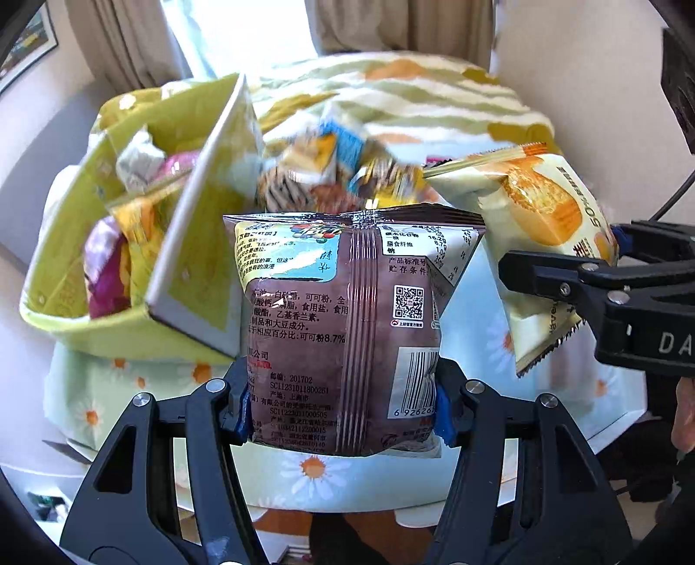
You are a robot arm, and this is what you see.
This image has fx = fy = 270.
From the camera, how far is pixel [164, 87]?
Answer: Approximately 0.749m.
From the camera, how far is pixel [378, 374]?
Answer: Approximately 0.077m.
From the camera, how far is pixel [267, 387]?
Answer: Approximately 0.075m.
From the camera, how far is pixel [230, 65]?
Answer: Approximately 1.038m.
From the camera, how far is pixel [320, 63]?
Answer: Approximately 0.802m.
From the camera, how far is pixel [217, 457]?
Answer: Approximately 0.046m.
